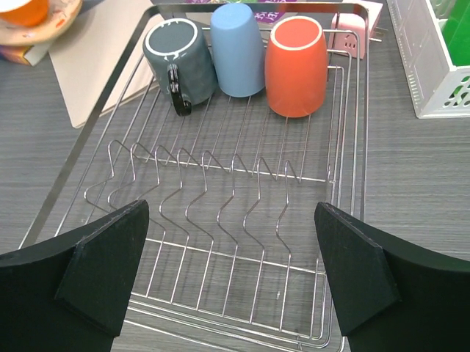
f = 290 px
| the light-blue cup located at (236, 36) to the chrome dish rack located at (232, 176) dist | 17.8 cm |
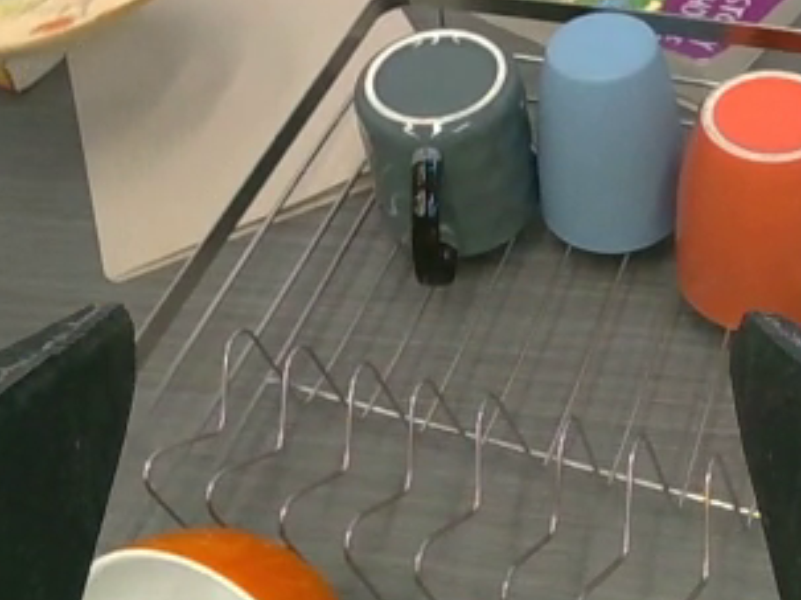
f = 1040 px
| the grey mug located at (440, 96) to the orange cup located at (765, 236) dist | 16.4 cm |
